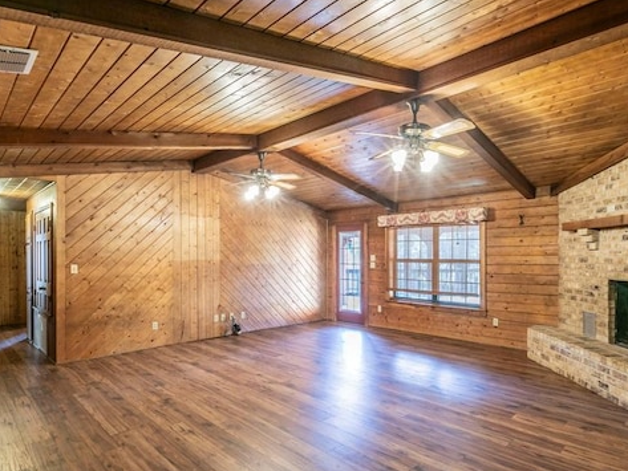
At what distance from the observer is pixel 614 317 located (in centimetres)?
463

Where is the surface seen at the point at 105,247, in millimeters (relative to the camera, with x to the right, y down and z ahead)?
(-3033, 176, 6586)

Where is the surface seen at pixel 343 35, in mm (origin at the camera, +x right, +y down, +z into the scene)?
(195, -1284, 2717)

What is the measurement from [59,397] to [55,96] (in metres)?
3.16

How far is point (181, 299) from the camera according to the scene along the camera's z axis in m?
7.27

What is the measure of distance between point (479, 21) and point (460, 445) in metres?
3.07

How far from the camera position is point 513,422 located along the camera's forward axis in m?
3.58

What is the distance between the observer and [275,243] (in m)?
8.57

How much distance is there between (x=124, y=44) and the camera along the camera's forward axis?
267 centimetres

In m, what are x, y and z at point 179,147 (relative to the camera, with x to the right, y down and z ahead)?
(-1.54, -1.02, 5.14)

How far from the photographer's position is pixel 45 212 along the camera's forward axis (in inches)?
267

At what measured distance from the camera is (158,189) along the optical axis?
7081 millimetres

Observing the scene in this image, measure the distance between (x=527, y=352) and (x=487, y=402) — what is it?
2161mm

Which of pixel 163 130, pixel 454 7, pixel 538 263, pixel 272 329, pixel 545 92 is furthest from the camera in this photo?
pixel 272 329

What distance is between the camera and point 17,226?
950 centimetres

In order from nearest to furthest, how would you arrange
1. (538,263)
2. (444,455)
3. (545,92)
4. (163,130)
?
1. (444,455)
2. (545,92)
3. (163,130)
4. (538,263)

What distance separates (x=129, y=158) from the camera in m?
6.48

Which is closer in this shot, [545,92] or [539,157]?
[545,92]

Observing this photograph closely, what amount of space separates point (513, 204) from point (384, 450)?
4510 millimetres

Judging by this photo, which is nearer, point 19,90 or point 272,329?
point 19,90

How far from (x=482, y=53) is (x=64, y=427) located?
182 inches

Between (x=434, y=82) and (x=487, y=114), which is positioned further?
(x=487, y=114)

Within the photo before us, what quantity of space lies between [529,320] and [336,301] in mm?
4170
